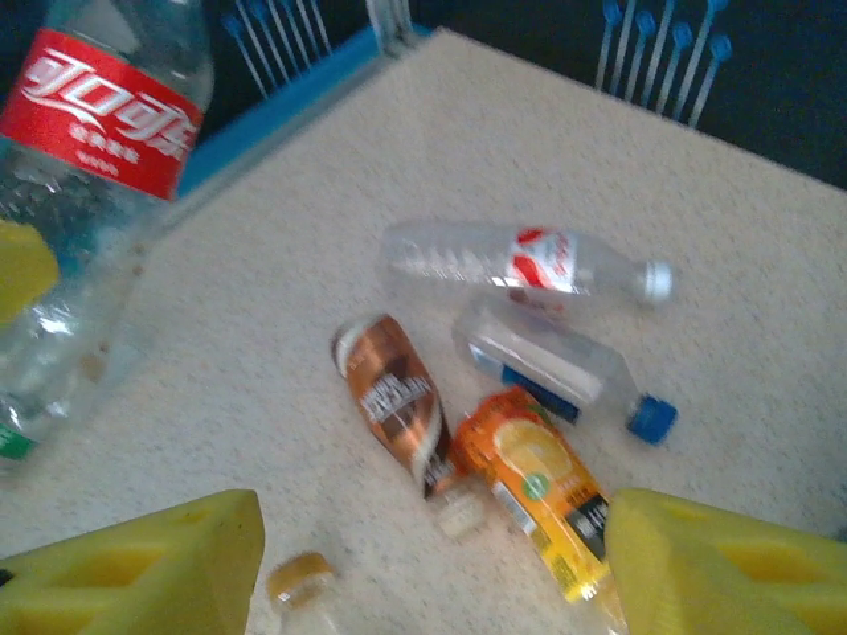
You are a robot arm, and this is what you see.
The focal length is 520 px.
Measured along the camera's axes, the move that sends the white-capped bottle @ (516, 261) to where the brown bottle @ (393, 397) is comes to 3.6 in to the left, 3.8 in down and 1.5 in back.
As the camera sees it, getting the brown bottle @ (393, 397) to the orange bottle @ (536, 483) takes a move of 3.5 in to the right, 1.8 in down and 1.7 in back.
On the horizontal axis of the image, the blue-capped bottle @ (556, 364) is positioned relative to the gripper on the right.
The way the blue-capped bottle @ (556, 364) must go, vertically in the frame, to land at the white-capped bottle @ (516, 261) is up.
